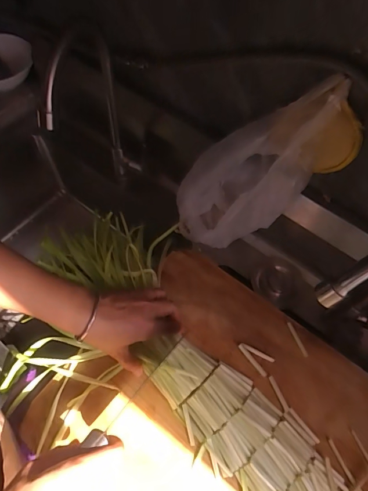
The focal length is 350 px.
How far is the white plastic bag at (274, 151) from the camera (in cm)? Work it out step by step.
Opposite edges: (176, 203), (348, 92)
Physical span ~ 28.3 cm
Span in pixels = sqrt((348 - 176)**2 + (203 - 92)**2) = 205 px
Distance from the camera = focal length * physical span / span in pixels = 350 * 28.3 / 205 = 48.3 cm
